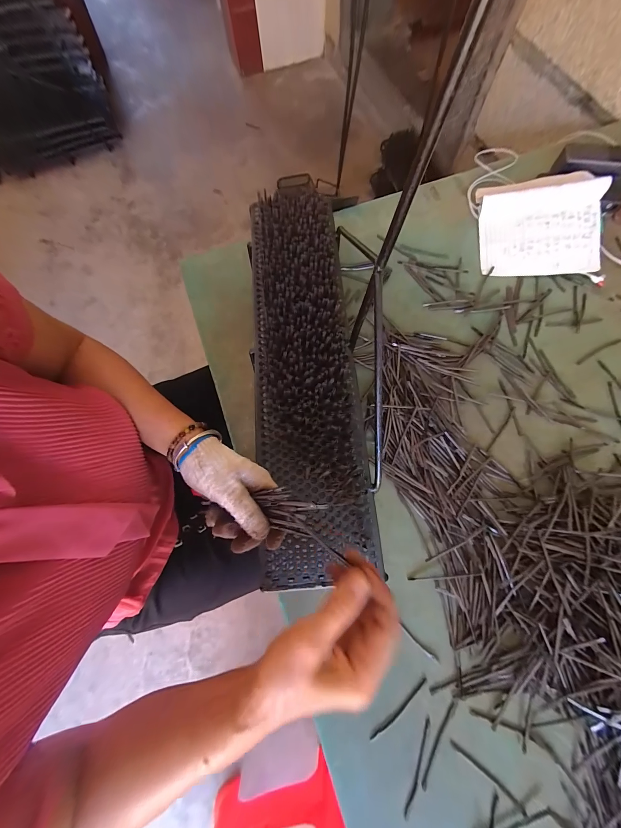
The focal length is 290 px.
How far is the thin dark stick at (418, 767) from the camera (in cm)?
34.0
